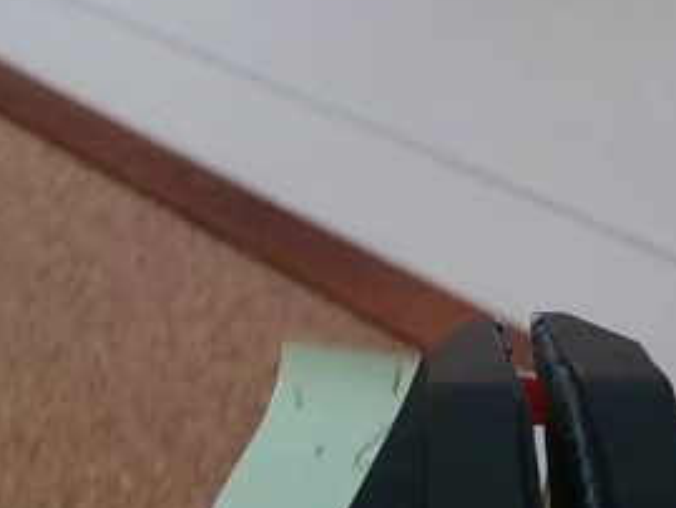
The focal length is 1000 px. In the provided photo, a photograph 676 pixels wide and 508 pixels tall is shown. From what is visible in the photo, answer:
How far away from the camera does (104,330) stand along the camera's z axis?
0.19 metres

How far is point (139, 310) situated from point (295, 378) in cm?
3.7

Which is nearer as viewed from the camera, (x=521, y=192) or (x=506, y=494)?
(x=506, y=494)

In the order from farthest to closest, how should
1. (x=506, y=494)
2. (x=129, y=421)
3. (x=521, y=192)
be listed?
(x=521, y=192) > (x=129, y=421) > (x=506, y=494)

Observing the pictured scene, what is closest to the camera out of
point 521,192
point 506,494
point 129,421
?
point 506,494

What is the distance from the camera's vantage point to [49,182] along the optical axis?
239 mm

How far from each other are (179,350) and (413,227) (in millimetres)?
86

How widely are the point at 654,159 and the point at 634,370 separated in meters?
0.23

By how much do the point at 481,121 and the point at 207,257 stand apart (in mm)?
124

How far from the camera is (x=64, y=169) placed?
0.799 ft

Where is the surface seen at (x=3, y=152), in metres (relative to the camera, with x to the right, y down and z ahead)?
(-0.081, -0.025, 0.249)

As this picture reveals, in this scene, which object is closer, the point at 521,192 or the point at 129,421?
the point at 129,421

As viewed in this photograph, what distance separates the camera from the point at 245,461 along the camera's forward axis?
166mm

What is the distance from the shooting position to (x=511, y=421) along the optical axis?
0.243 feet

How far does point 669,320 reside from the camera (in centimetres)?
22.8

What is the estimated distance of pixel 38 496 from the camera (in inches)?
6.26

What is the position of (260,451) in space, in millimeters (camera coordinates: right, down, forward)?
(-13, 33, 168)

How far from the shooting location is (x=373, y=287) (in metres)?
0.21

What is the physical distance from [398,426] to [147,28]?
0.30 metres

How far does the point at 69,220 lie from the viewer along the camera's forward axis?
0.23 metres

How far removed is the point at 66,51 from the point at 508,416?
0.29 metres

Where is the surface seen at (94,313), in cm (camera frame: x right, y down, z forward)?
(-4.7, 1.2, 19.8)
